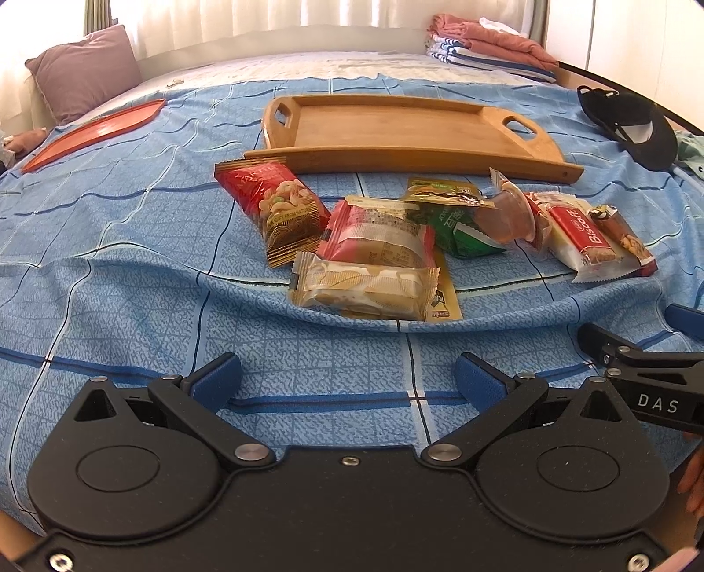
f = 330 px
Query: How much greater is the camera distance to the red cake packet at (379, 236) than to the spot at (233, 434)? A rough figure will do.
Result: Approx. 11 centimeters
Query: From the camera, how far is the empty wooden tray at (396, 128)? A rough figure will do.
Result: Approx. 38 centimeters
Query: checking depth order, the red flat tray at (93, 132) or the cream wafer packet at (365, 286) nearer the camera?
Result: The cream wafer packet
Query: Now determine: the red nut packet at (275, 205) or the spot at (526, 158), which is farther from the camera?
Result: The spot at (526, 158)
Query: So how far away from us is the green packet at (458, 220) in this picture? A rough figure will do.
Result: Approx. 20 centimeters
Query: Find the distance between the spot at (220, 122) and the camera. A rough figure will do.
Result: Approx. 42 centimeters
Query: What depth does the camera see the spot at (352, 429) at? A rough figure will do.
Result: Approx. 12 centimeters
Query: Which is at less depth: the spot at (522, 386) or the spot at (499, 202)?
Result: The spot at (522, 386)
